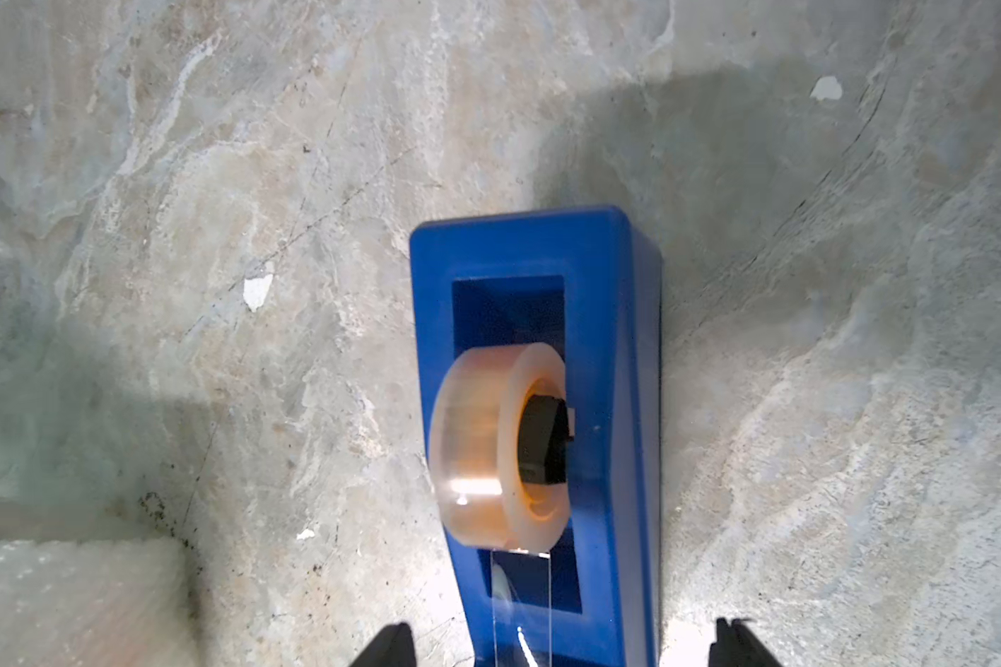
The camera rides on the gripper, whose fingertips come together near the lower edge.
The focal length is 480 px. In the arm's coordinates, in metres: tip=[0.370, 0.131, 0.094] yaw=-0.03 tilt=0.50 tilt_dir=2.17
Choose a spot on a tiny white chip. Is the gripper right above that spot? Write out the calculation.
Tiny white chip: pixel (257, 292)
Spot straight below the gripper: (588, 582)
Offset right in the picture ≈ -0.178 m
Offset up in the picture ≈ 0.081 m
Picture right, in the arm's axes = (cos(yaw), sin(yaw)) = (cos(-0.03), sin(-0.03)) = (1.000, -0.030)
Picture up, in the arm's axes = (-sin(yaw), cos(yaw)) = (0.030, 1.000)
Move = offset right × picture right + offset up × picture up = -0.178 × (1.000, -0.030) + 0.081 × (0.030, 1.000) = (-0.176, 0.086) m
Target = tip + move = (0.370, 0.131) + (-0.176, 0.086) = (0.194, 0.217) m
Length of the move = √((-0.176)² + 0.086²) = 0.196 m
Lined up (within 0.02 m)? 0.196 ≥ 0.02, so no
